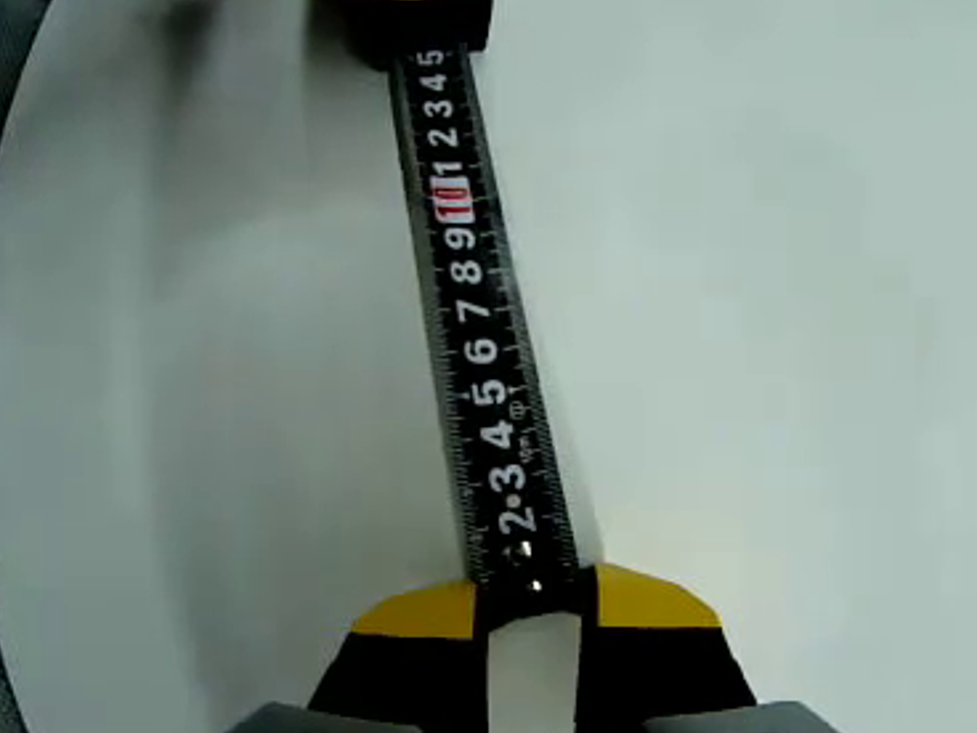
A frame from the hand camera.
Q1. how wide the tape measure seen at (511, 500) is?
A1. 2.1 cm

